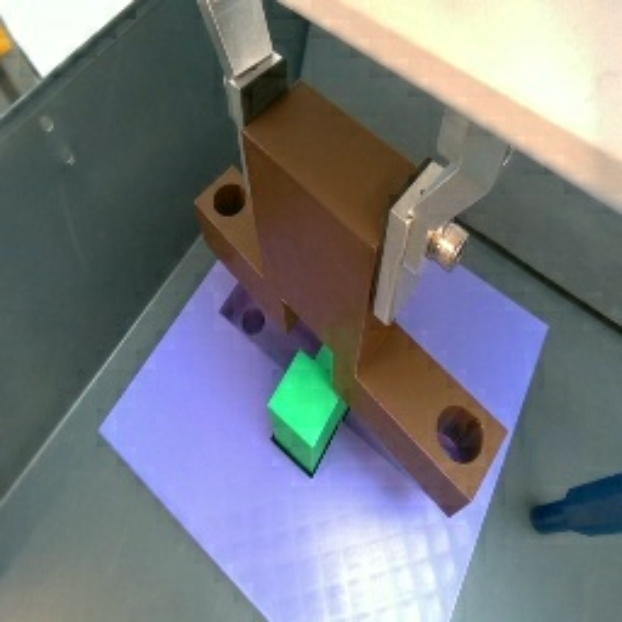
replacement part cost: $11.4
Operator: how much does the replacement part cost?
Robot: the replacement part costs $11.4.
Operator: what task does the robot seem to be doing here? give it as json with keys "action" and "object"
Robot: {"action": "lowering or lifting a held part over a flat base", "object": "brown block"}
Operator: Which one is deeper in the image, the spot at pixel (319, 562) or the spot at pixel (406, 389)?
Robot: the spot at pixel (319, 562)
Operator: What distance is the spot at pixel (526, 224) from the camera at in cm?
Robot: 34 centimetres
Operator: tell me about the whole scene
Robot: a metal gripper is holding a brown block with a hole at each end above a shiny purple slab. a green block stands up out of the slab, and it all sits inside a grey bin. part of a blue object shows at the right edge.
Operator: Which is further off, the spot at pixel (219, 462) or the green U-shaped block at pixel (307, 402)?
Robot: the spot at pixel (219, 462)
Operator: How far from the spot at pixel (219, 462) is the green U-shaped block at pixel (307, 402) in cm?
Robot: 8 centimetres
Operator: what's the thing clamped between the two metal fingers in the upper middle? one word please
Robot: block
